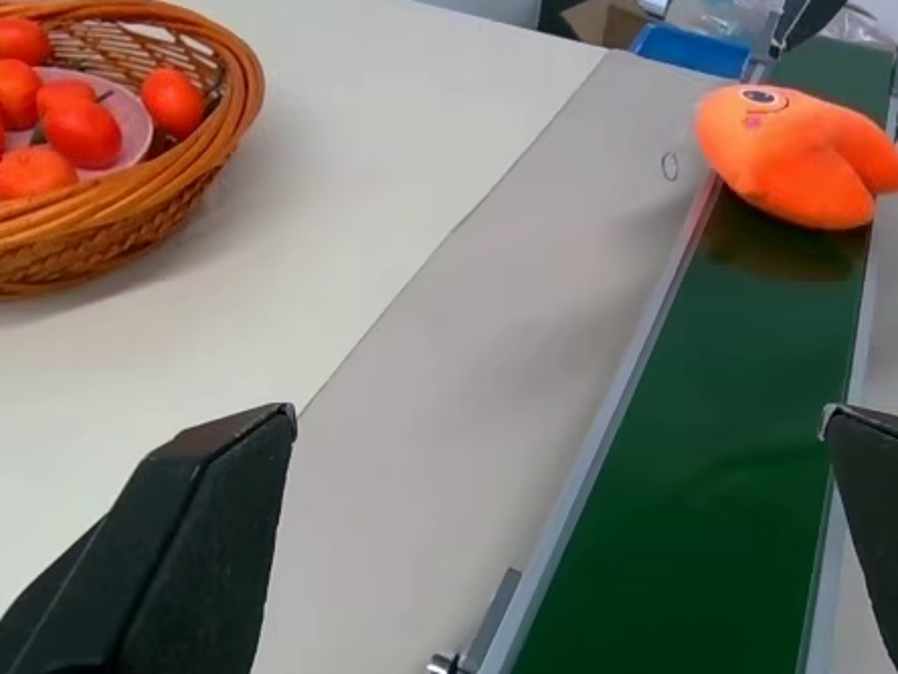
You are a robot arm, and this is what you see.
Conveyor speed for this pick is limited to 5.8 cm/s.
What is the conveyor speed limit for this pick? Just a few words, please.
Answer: 5.8 cm/s
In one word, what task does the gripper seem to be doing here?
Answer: Sorting
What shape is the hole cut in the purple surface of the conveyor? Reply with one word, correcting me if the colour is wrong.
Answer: Green
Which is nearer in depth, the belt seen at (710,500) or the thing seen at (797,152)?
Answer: the belt
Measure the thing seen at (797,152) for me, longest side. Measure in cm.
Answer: ~9.8 centimetres
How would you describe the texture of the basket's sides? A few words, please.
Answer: Woven, like wicker
